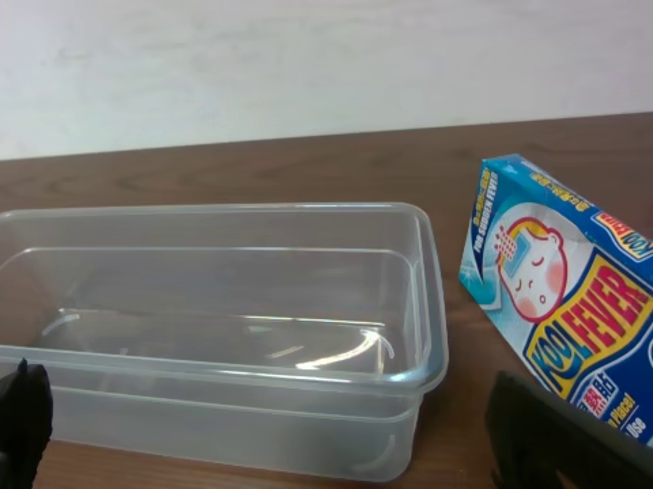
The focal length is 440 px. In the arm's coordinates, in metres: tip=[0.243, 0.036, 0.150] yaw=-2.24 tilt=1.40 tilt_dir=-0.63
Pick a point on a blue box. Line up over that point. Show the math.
Blue box: at (592, 319)
Where the gripper would land: below the picture
Gap right in the picture ≈ 0.143 m
Gap up in the picture ≈ 0.102 m
Picture right, in the arm's axes = (cos(yaw), sin(yaw)) = (cos(-2.24), sin(-2.24)) = (-0.620, -0.784)
Picture up, in the arm's axes = (-sin(yaw), cos(yaw)) = (0.784, -0.620)
Move = gap right × picture right + gap up × picture up = 0.143 × (-0.620, -0.784) + 0.102 × (0.784, -0.620) = (-0.009, -0.175) m
New position = tip + move = (0.243, 0.036) + (-0.009, -0.175) = (0.234, -0.139) m
Distance to move = √((-0.009)² + (-0.175)²) = 0.175 m
Already lined up (within 0.02 m)? 0.175 ≥ 0.02, so no
